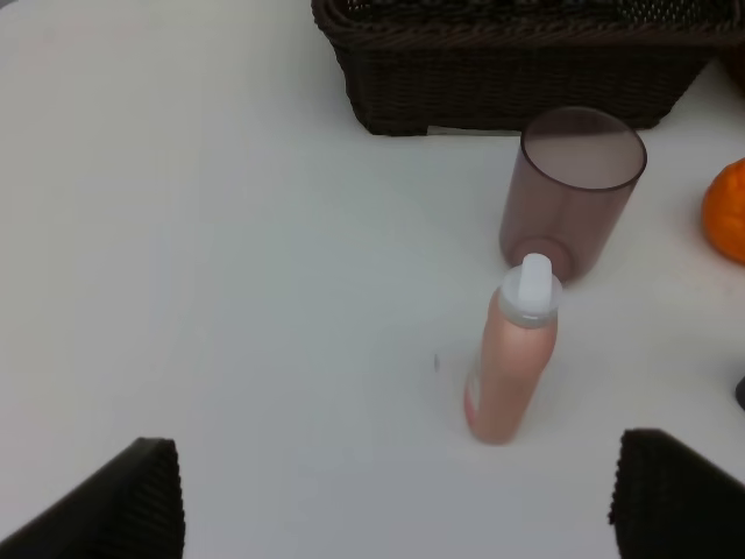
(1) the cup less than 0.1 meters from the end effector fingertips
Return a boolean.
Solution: False
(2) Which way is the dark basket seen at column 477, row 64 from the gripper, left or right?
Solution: right
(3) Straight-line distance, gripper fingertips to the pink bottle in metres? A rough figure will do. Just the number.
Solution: 0.21
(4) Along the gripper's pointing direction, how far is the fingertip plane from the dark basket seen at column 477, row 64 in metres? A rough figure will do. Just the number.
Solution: 0.39
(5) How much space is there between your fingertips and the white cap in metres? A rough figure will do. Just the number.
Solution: 0.21
